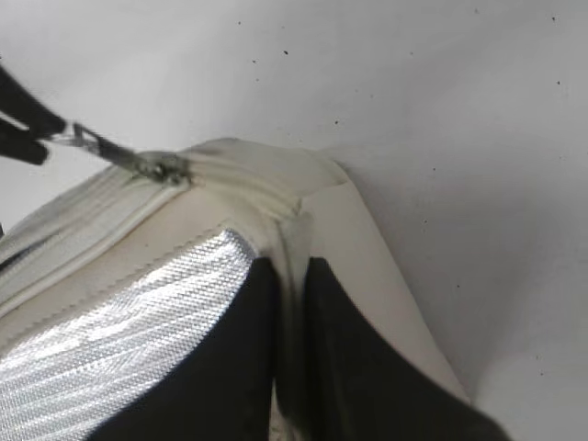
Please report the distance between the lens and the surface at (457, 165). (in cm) About 20.8 centimetres.
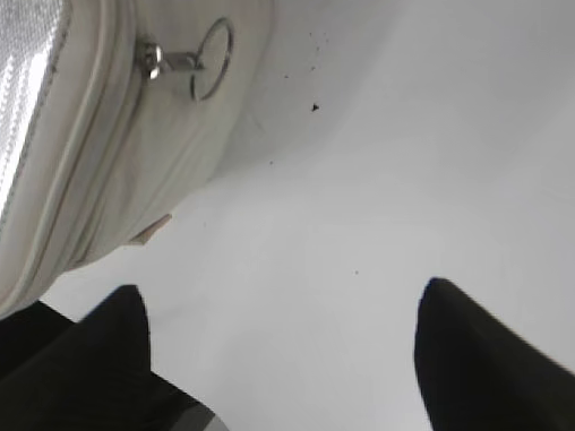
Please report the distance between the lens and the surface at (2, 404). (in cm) About 7.6 centimetres.
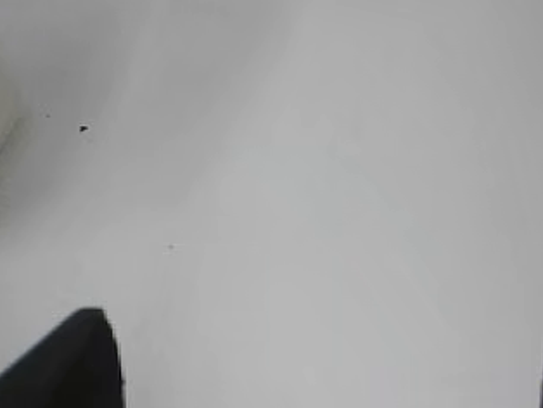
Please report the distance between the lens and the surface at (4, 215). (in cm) About 40.5 centimetres.
